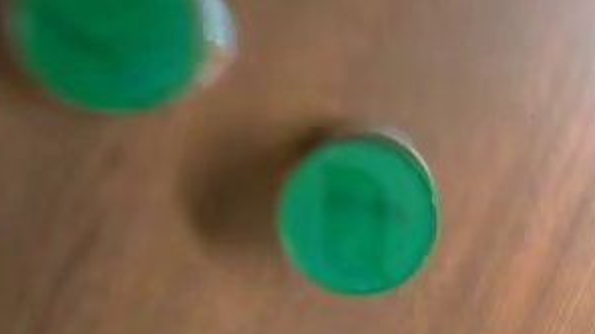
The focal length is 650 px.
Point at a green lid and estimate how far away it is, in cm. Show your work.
Pixel: (358, 198)
Edges: (278, 214), (437, 214)
Apparent size = 437 - 278 = 159 px
True size: about 6.5 cm
Distance = focal length * true size / apparent size = 650 * 6.5 / 159 = 26.6 cm
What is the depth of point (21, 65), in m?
0.33
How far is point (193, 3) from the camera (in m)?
0.26
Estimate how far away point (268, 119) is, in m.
0.34
